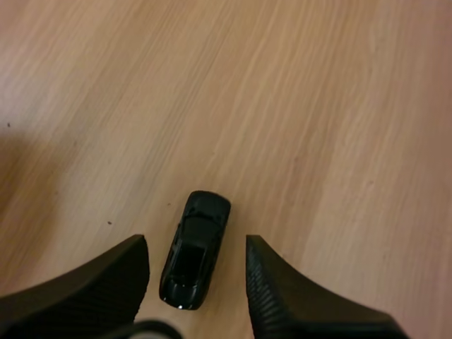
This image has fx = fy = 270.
(1) longest dimension the car
Solution: 67 millimeters
(2) Grasp planning: width of the car?
Solution: 27 millimeters
